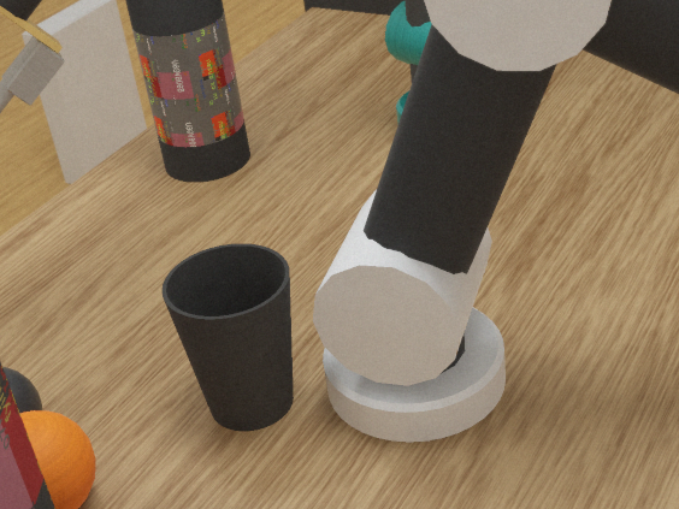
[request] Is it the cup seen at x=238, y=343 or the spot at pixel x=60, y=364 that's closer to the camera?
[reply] the cup seen at x=238, y=343
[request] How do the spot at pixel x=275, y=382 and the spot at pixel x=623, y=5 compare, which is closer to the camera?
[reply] the spot at pixel x=623, y=5
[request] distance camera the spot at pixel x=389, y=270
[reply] 67.6 cm
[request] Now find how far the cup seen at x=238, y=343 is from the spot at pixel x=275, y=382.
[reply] 5.2 cm
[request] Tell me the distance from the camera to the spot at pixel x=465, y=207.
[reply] 65.9 cm
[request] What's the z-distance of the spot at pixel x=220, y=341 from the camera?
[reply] 71.6 cm
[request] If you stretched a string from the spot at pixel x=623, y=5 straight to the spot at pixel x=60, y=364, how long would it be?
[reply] 51.9 cm
